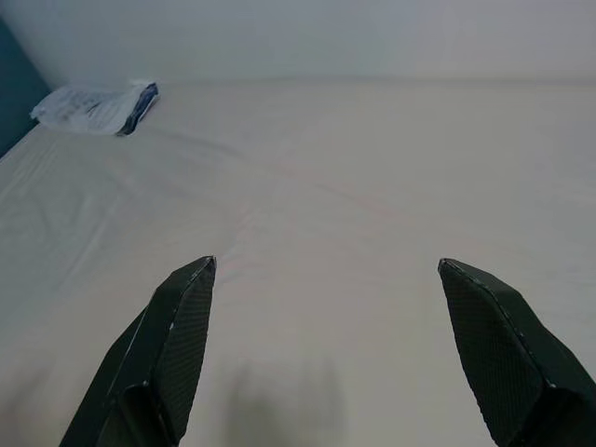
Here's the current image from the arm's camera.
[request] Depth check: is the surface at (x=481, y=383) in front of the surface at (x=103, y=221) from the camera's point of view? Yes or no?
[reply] yes
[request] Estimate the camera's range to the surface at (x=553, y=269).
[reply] 439 mm
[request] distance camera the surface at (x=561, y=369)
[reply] 67 mm
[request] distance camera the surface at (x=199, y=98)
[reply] 855 mm
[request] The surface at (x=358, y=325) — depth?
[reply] 411 mm
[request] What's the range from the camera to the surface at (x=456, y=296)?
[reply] 102 mm
